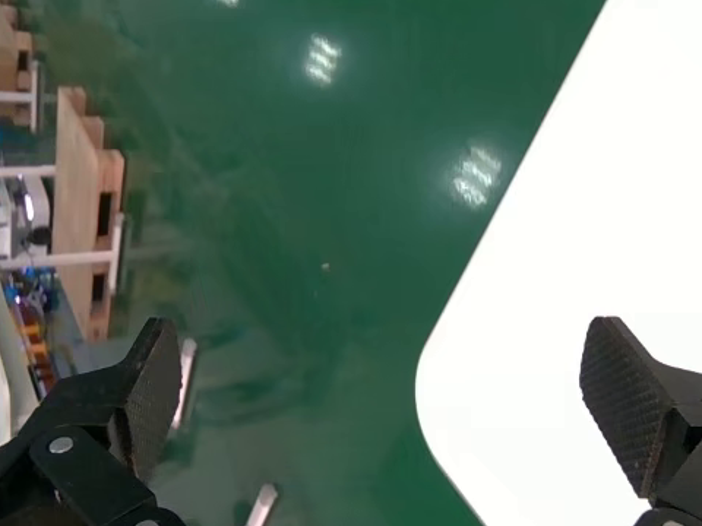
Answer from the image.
lens-to-spot at 579,519 distance: 29.4 cm
lens-to-spot at 547,485 distance: 30.7 cm
lens-to-spot at 481,300 distance: 32.4 cm
lens-to-spot at 572,481 distance: 29.6 cm
lens-to-spot at 626,221 distance: 26.0 cm
